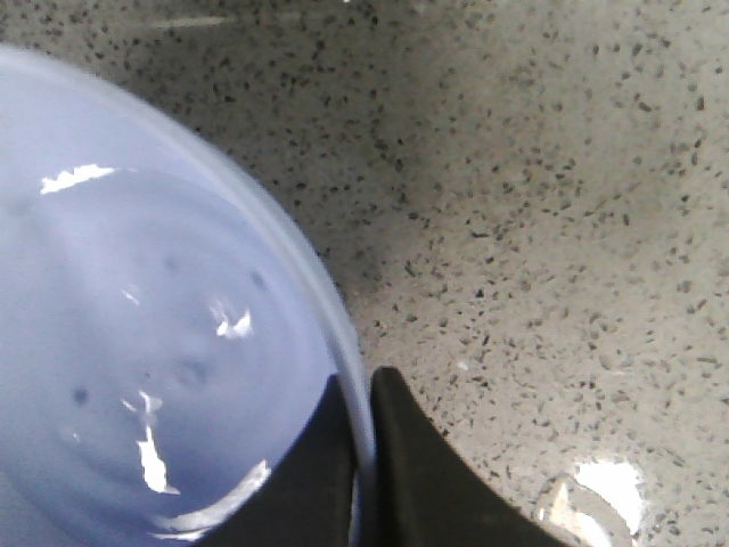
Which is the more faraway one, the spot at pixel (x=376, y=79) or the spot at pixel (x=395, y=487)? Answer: spot at pixel (x=376, y=79)
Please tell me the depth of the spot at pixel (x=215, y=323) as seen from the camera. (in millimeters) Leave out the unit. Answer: 149
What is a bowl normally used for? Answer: Holding food or liquids
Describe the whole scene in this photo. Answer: A shiny, pale blue-purple rounded dish fills much of the left side, with bright reflections inside it. A dark gripper tip is at its rim near the bottom. Behind them is a grey-beige surface covered in dark speckles, with a bright glare at the lower right.
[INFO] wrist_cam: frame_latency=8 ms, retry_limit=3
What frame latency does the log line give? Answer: 8 ms
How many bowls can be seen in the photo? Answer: One
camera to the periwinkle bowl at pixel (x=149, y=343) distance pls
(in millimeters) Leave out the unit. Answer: 150
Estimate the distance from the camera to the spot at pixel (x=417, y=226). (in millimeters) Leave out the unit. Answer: 158
